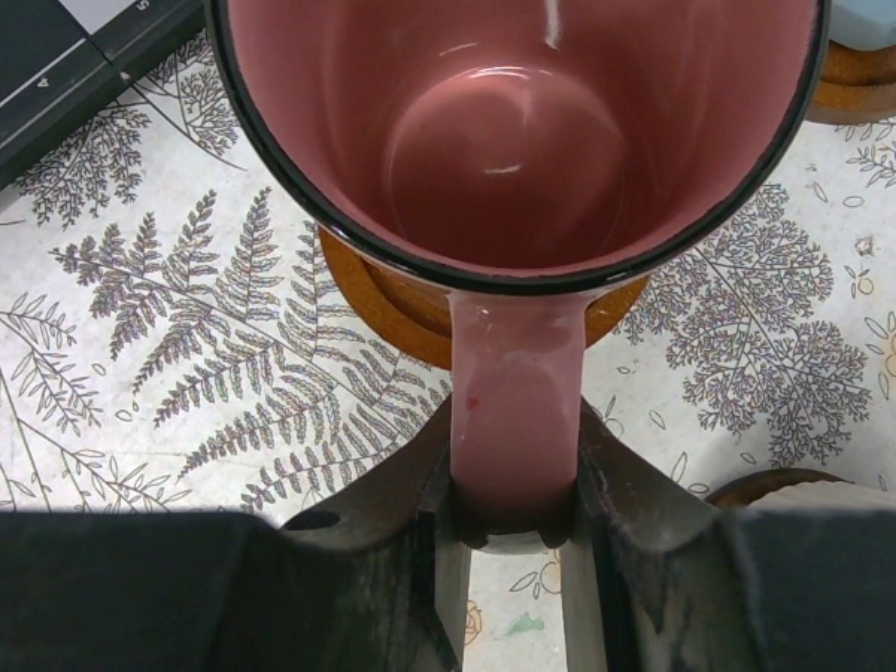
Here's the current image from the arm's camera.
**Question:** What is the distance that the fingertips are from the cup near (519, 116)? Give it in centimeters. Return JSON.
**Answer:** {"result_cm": 6}

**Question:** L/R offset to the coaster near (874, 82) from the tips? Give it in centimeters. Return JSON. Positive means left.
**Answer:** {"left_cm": -12}

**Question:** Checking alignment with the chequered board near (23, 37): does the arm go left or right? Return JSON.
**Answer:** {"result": "left"}

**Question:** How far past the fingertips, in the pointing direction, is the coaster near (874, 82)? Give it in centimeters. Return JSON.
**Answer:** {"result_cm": 12}

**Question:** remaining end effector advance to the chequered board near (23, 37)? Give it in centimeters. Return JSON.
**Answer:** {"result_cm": 10}

